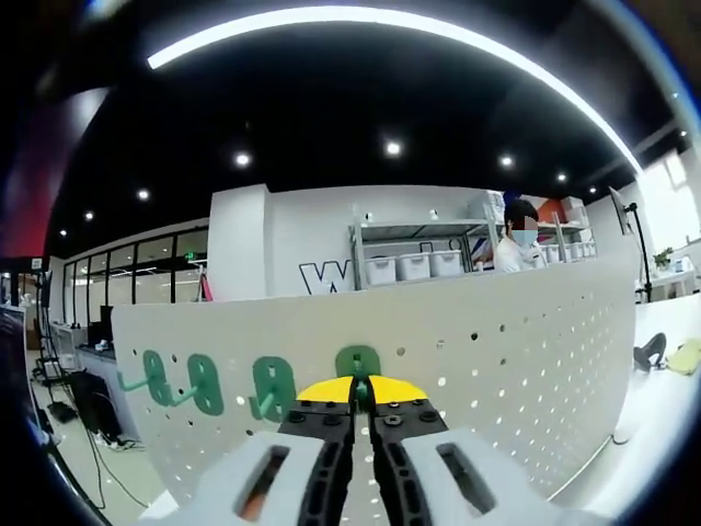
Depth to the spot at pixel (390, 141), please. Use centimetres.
242.4
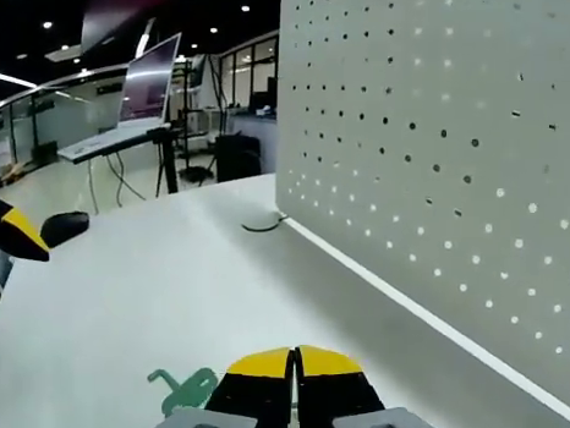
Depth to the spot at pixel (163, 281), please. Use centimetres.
23.4
